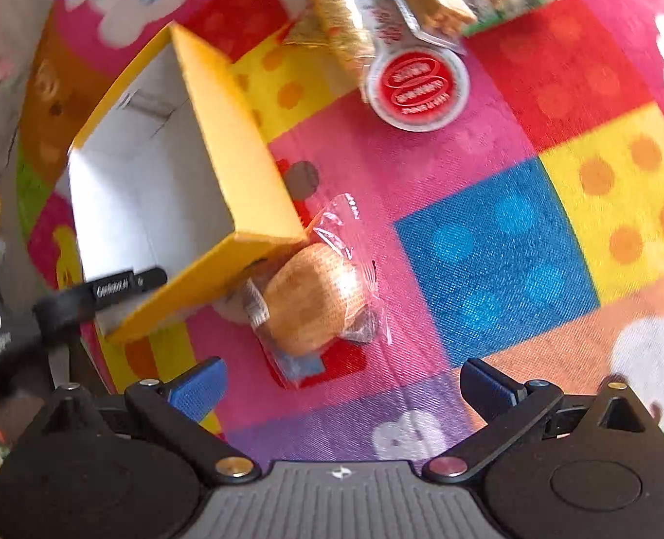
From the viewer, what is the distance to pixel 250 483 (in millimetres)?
53

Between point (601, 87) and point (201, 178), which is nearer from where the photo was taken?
point (601, 87)

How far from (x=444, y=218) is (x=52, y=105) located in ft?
1.499

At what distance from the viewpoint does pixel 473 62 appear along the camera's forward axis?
0.667 ft

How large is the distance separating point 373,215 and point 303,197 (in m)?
0.054

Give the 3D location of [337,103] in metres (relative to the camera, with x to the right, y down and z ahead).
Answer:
(0.003, -0.119, 0.242)

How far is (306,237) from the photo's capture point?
0.824 ft

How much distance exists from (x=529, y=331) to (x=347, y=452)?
0.158m

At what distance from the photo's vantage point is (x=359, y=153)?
0.238m

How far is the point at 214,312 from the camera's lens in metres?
0.291

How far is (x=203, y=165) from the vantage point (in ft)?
0.974

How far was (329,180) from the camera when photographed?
0.814ft

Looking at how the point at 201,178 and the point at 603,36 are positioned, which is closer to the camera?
the point at 603,36

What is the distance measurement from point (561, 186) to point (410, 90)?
0.365 ft

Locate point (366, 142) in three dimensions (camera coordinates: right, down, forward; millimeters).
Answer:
(23, -87, 235)

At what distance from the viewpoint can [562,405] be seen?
7.6 centimetres

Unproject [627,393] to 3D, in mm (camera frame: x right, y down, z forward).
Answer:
(79, 33, 69)

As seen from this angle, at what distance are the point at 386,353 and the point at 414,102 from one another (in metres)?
0.163

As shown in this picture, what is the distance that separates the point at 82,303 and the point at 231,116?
16.7 cm

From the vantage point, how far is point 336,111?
243 mm
